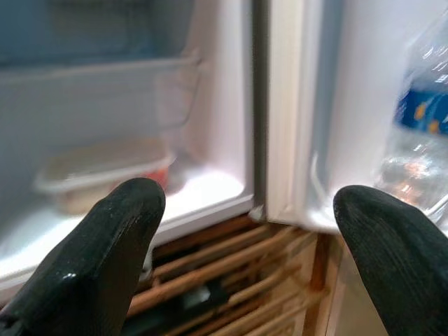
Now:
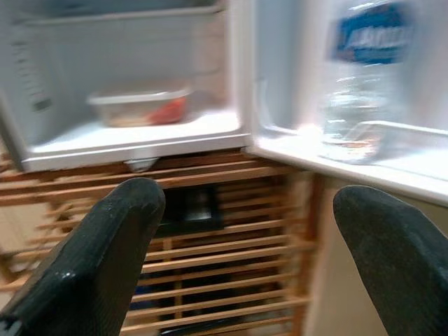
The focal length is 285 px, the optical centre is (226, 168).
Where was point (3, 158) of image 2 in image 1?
out of view
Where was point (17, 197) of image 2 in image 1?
out of view
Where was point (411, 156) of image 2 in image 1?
out of view
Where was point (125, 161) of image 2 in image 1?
hidden
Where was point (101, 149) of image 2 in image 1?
hidden
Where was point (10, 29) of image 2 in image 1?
out of view
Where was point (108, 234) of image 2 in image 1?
on the gripper
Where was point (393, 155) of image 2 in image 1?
out of view
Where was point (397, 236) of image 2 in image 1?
on the gripper
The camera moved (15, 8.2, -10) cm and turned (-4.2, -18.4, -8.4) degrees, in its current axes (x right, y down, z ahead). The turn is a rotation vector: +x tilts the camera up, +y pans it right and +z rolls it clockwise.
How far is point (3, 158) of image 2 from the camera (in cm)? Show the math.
In image 1: out of view, so can't triangulate
Depth ≈ 46.9 cm
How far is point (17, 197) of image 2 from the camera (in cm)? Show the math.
In image 1: out of view, so can't triangulate
Depth ≈ 43.4 cm
